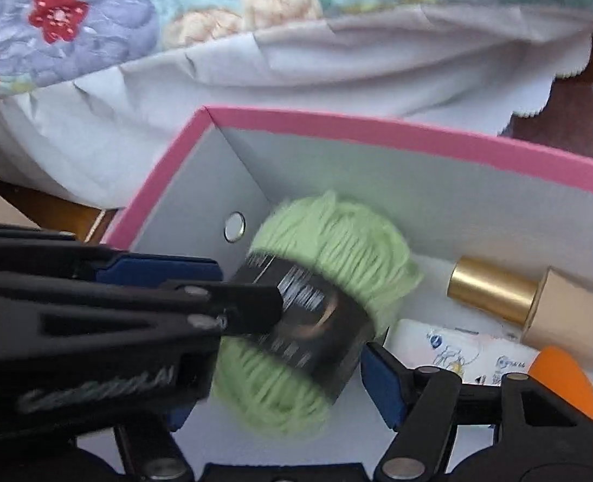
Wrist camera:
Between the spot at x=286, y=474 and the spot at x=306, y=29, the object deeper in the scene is the spot at x=306, y=29.
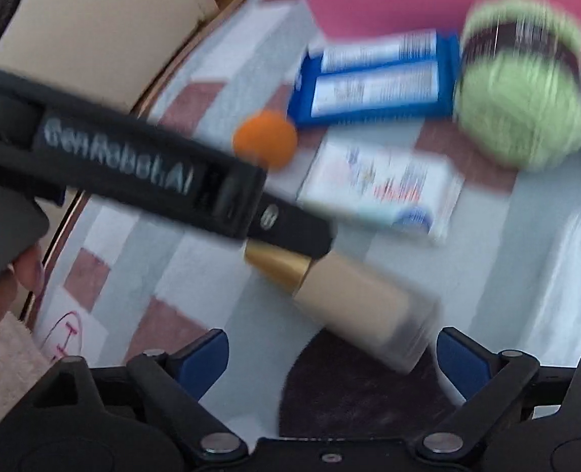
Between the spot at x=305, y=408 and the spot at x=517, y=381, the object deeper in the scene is the spot at x=305, y=408.
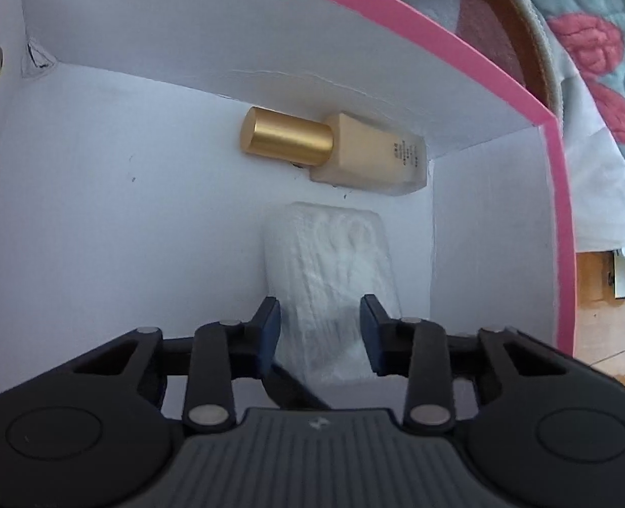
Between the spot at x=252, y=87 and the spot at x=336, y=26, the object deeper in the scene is the spot at x=252, y=87.
